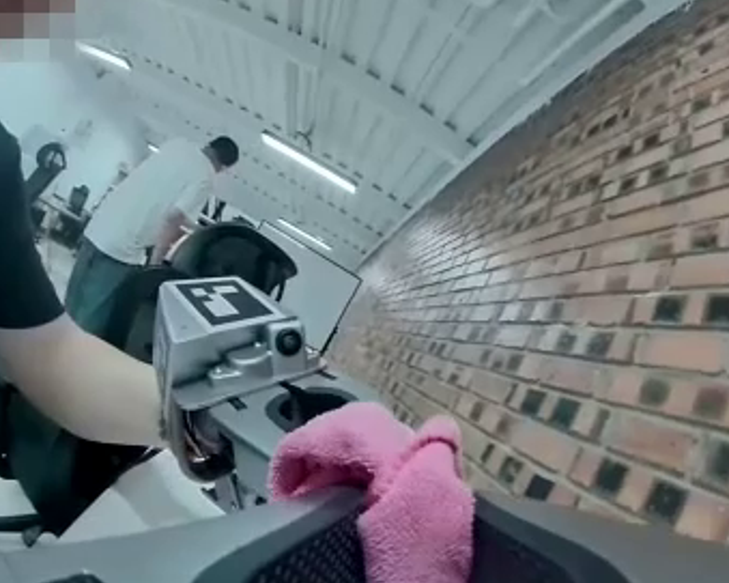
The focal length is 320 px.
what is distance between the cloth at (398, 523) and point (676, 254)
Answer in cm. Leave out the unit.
54.3
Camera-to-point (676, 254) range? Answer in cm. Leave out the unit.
35.1
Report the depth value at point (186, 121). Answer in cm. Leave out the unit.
390.6
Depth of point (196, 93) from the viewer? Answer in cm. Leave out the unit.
338.6
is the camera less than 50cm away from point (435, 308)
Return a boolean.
False
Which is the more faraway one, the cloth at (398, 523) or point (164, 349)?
point (164, 349)
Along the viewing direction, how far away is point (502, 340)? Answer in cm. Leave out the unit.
67.1
